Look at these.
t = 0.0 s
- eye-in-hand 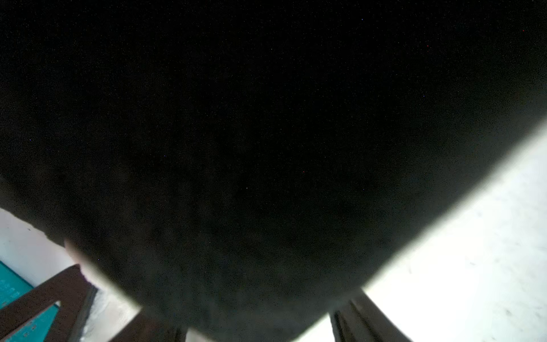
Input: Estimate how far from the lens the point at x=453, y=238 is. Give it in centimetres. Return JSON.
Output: {"result_cm": 7.4}
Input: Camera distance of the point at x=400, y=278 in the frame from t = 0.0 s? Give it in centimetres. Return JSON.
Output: {"result_cm": 8.9}
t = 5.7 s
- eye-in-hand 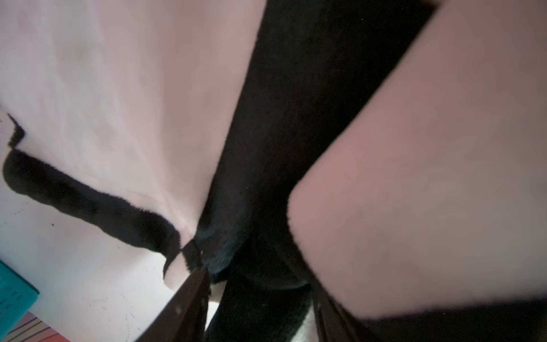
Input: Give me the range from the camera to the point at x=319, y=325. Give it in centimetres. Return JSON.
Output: {"result_cm": 6.6}
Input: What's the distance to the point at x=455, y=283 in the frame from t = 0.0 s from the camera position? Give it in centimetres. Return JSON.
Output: {"result_cm": 8.1}
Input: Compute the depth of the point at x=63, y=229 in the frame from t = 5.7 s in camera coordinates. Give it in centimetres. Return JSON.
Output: {"result_cm": 22.7}
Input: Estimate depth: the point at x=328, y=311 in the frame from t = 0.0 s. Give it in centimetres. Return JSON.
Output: {"result_cm": 7.8}
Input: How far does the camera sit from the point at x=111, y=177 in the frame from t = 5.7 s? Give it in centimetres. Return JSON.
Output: {"result_cm": 14.8}
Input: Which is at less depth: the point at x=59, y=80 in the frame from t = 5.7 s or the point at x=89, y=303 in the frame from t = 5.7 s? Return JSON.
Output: {"result": "point at x=59, y=80 in the frame from t = 5.7 s"}
